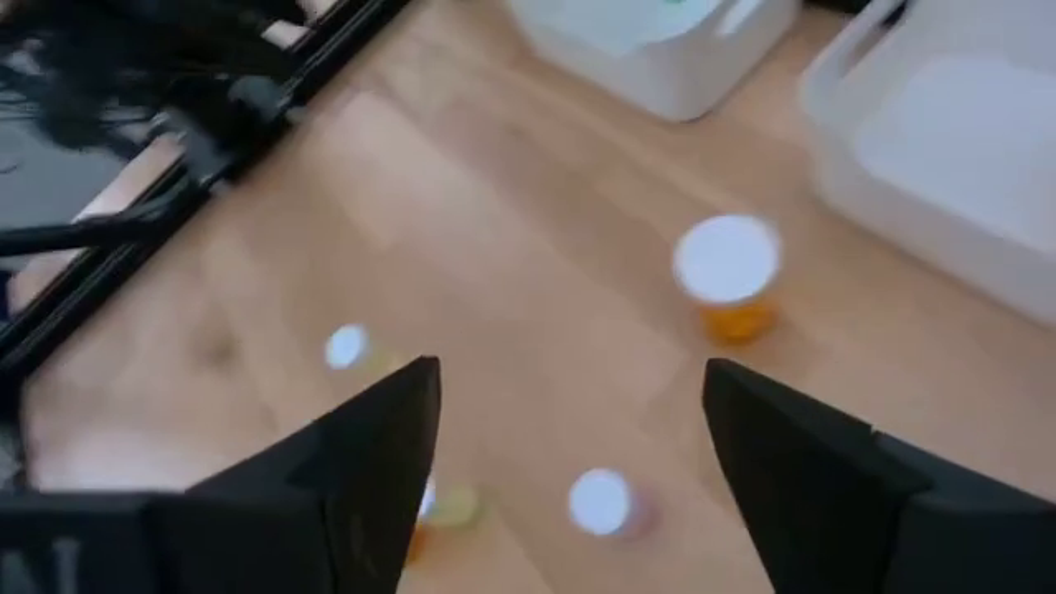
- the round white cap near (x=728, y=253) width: 1.7 inches
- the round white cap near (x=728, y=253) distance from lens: 9.6 inches
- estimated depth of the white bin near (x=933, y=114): 11.8 inches
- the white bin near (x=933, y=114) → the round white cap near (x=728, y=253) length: 6.7 inches
